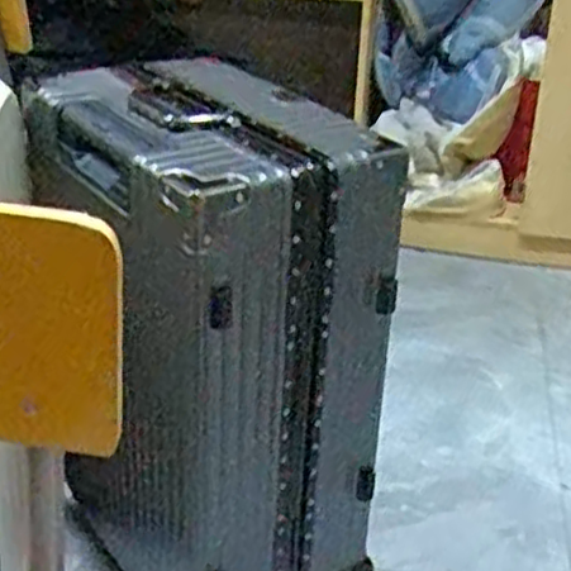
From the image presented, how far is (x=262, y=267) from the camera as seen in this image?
777 mm

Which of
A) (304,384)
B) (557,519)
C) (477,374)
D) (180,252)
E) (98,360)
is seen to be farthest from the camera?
(477,374)

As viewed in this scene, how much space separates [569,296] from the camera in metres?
1.738

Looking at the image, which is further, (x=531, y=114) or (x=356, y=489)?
(x=531, y=114)

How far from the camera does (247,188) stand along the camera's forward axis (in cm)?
76.0

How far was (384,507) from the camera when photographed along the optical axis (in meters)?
1.294

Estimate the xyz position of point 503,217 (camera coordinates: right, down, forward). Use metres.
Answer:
(0.497, -0.156, 1.977)

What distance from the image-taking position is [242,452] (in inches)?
36.10

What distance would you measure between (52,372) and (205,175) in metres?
0.300

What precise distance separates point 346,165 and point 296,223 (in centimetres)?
9.1

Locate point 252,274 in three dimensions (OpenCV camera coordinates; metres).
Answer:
(-0.029, -0.010, 0.772)

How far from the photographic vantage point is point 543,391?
1.555 m

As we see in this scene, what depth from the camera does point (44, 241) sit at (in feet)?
1.622

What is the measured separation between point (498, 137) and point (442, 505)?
38.24 inches

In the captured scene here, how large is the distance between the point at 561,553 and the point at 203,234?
80.5 centimetres

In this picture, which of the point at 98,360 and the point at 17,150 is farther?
the point at 17,150

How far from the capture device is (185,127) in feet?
2.843

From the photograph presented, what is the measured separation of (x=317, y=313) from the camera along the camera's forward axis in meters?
0.862

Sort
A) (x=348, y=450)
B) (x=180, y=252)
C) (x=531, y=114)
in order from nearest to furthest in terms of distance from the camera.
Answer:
1. (x=180, y=252)
2. (x=348, y=450)
3. (x=531, y=114)

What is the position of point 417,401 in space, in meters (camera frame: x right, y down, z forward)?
(0.224, 0.198, 1.485)

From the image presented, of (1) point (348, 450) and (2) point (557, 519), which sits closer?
(1) point (348, 450)

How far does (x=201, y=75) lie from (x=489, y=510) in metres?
0.762
